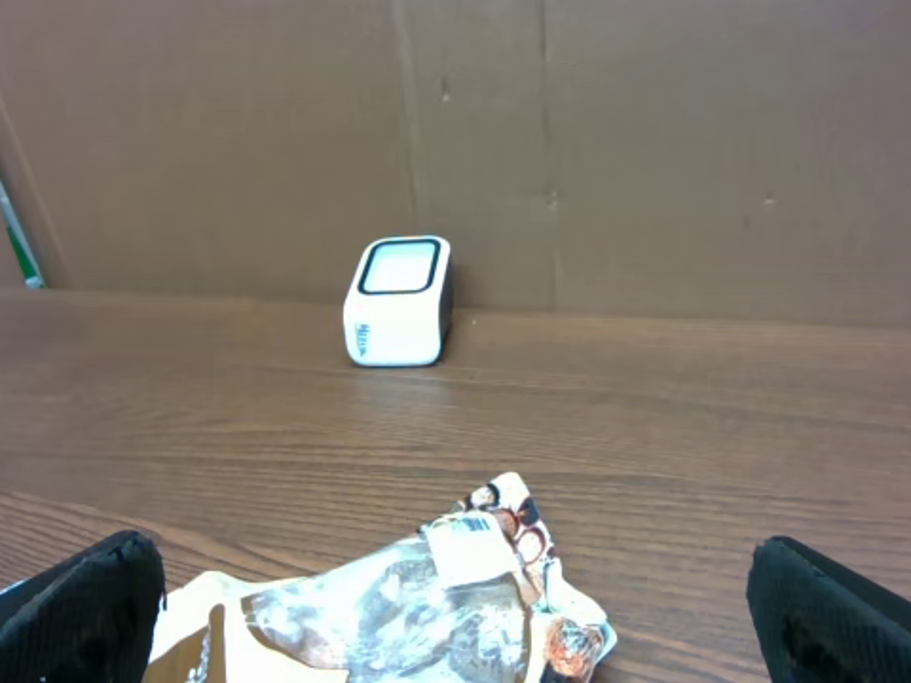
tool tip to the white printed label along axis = 17 cm.
